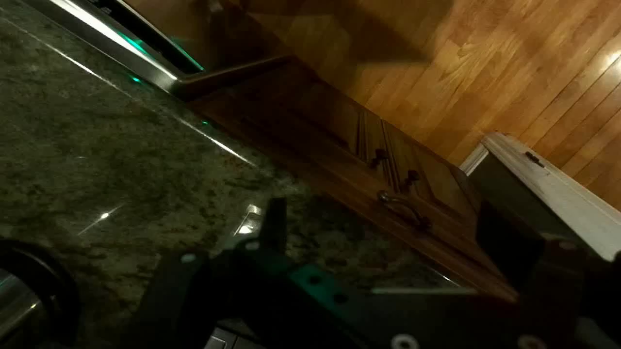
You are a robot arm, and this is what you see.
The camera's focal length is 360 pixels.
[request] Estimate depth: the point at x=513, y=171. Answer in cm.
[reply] Looks like 96 centimeters.
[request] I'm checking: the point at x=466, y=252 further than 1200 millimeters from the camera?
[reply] No.
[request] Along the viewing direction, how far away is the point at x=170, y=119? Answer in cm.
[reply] Approximately 39 centimeters.
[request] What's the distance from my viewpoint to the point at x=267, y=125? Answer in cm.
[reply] Estimated at 53 centimeters.
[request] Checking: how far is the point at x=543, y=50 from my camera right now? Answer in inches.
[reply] It's roughly 44 inches from the lens.
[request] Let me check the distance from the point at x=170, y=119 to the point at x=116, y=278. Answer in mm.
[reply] That's roughly 251 millimeters.
